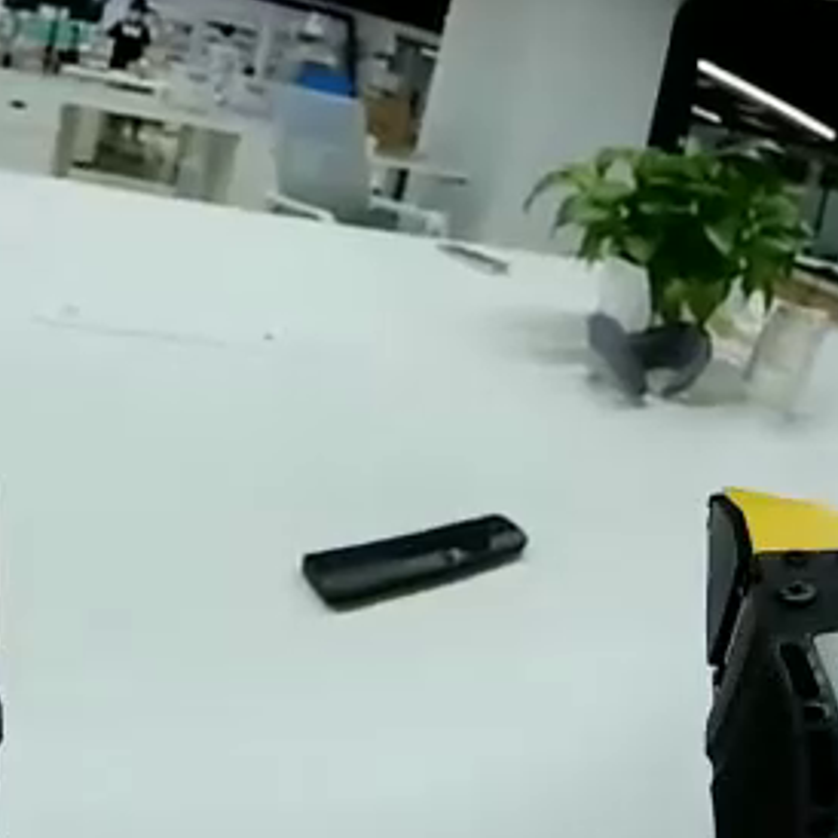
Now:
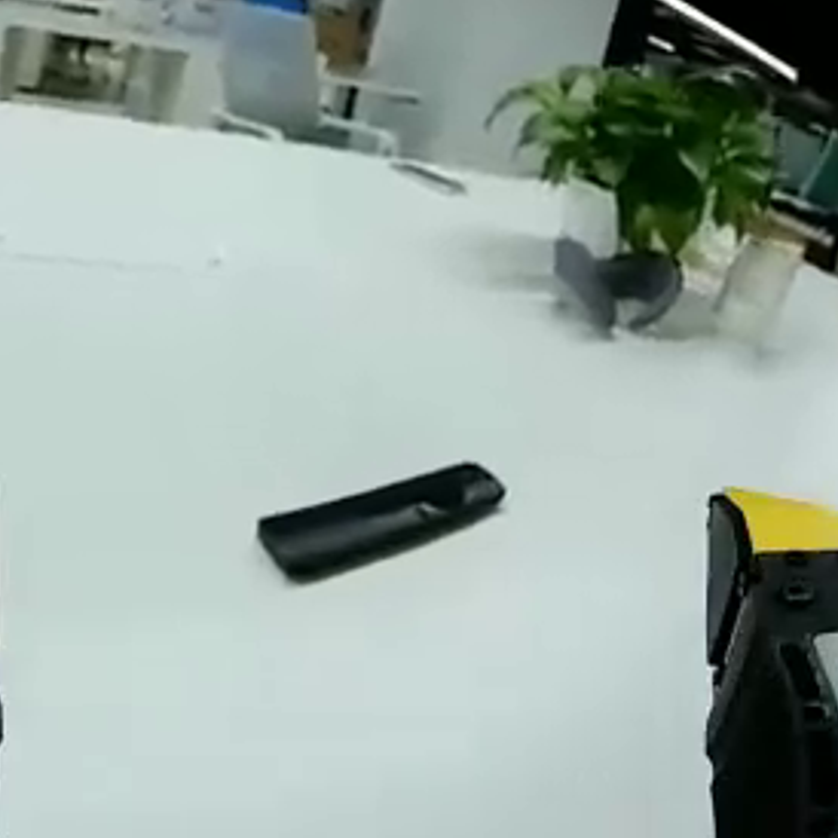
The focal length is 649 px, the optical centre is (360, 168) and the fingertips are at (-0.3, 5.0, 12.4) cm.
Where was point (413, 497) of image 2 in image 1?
[443, 542]
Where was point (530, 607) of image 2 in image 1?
[545, 642]
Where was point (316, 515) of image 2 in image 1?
[355, 554]
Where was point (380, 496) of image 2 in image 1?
[413, 541]
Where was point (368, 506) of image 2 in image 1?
[402, 548]
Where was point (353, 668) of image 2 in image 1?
[377, 687]
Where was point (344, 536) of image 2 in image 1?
[378, 574]
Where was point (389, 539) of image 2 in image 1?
[419, 579]
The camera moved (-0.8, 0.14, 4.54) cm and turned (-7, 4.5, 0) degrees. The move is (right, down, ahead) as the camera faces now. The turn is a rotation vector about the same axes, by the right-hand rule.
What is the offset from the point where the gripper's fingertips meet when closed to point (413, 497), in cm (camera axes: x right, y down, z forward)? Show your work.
In image 1: (443, 542)
Lens distortion: too large to triangulate
Depth by eye ≈ 32.5 cm
Right of the camera ≈ 3.0 cm
Down from the camera ≈ 18.2 cm
Offset = (right, down, depth) - fingertips = (3.0, 18.2, 32.5) - (-0.3, 5.0, 12.4) = (3.3, 13.2, 20.1) cm
Between the fingers? no
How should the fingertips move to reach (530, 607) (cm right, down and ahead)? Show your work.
In image 1: (545, 642)
Lens distortion: too large to triangulate
Depth by eye ≈ 26.8 cm
Right of the camera ≈ 8.7 cm
Down from the camera ≈ 22.4 cm
Offset = (right, down, depth) - fingertips = (8.7, 22.4, 26.8) - (-0.3, 5.0, 12.4) = (9.0, 17.4, 14.4) cm
Between the fingers? no
